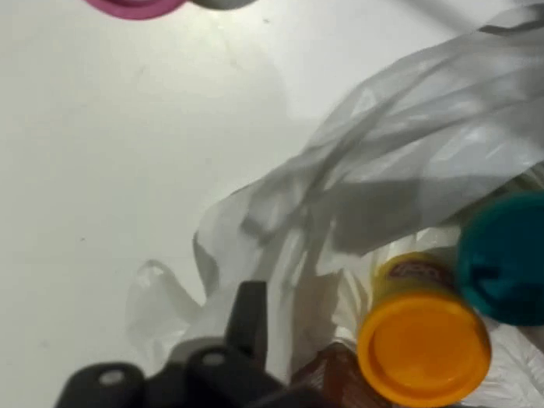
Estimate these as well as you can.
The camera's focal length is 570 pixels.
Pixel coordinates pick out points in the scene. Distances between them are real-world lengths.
how far the spot at pixel (87, 167) from the spot at pixel (19, 87)
Answer:
~4.5 cm
Between the spot at pixel (242, 18) and the spot at pixel (115, 254), what's the distance?
Answer:
~13.4 cm
Depth reading at the spot at pixel (242, 18)?
Answer:
~23.9 cm
Please report the distance between the lens and the spot at pixel (19, 87).
Answer:
~27.0 cm
